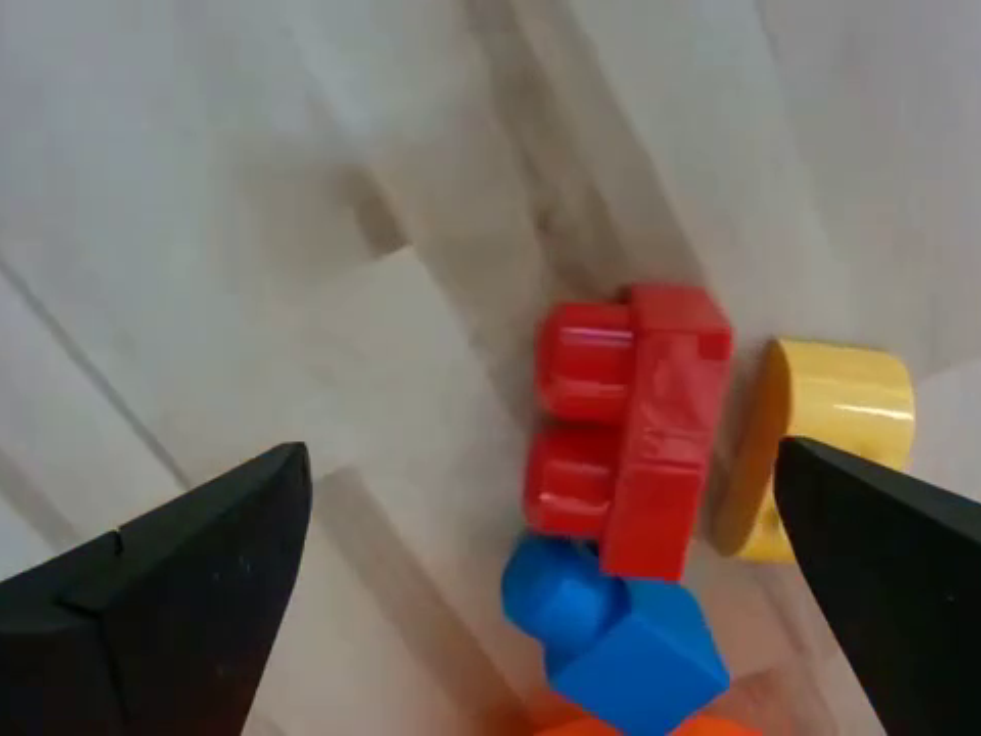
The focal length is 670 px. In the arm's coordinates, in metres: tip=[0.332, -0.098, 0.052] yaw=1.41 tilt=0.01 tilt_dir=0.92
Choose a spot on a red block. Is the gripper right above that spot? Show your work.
Red block: at (634, 356)
Spot straight below the gripper: (543, 383)
Offset right in the image ~ 0.018 m
Offset up in the image ~ 0.009 m
Image right, in the arm's axes = (cos(yaw), sin(yaw)) = (cos(1.41), sin(1.41)) = (0.160, 0.987)
Image up, in the arm's axes = (-sin(yaw), cos(yaw)) = (-0.987, 0.160)
Move = offset right * image right + offset up * image up = 0.018 * (0.160, 0.987) + 0.009 * (-0.987, 0.160) = (-0.006, 0.019) m
Goal = tip + move = (0.332, -0.098) + (-0.006, 0.019) = (0.326, -0.079) m
Distance to move = sqrt((-0.006)**2 + 0.019**2) = 0.01992 m
Lined up (within 0.02 m)? 0.01992 < 0.02, so yes
